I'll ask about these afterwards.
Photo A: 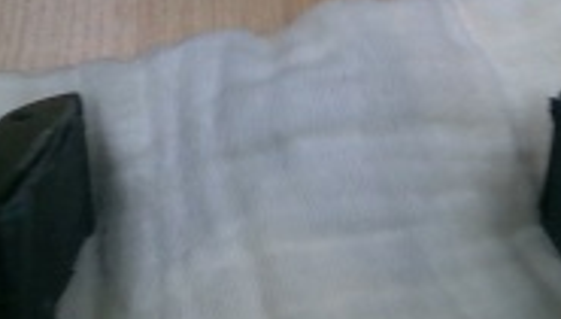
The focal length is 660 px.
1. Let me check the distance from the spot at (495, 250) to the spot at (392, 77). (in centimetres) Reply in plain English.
As the crow flies, the spot at (495, 250) to the spot at (392, 77) is 3.3 cm.
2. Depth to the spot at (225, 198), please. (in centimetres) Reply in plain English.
Measured from the camera, the spot at (225, 198) is 10.8 cm away.
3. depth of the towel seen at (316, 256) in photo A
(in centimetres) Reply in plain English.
The z-distance from the camera to the towel seen at (316, 256) in photo A is 10.6 cm.
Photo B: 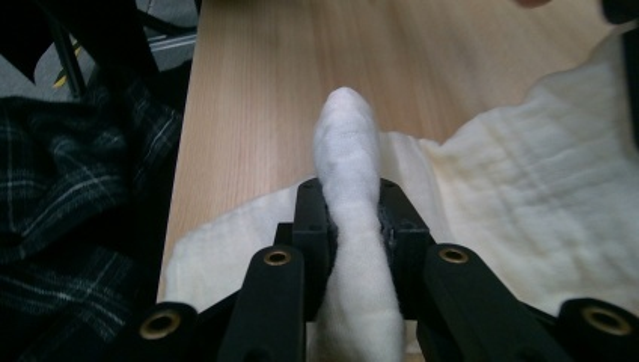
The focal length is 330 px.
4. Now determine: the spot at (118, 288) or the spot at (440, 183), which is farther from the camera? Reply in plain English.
Checking the spot at (118, 288) against the spot at (440, 183), the farther from the camera turns out to be the spot at (118, 288).
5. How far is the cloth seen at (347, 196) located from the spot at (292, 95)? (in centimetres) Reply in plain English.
Going straight from the cloth seen at (347, 196) to the spot at (292, 95) covers 11.7 cm.
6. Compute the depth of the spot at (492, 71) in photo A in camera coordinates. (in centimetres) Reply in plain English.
Seen from the camera, the spot at (492, 71) in photo A lies at a depth of 11.6 cm.
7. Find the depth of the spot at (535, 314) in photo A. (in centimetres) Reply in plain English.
The spot at (535, 314) in photo A lies at roughly 10.3 cm from the camera.
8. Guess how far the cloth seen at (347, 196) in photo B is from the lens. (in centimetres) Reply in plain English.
In camera coordinates, the cloth seen at (347, 196) in photo B has a depth of 8.5 cm.
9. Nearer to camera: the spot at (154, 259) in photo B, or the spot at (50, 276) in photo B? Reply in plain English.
Between the spot at (154, 259) in photo B and the spot at (50, 276) in photo B, the one that comes first in depth is the spot at (50, 276) in photo B.
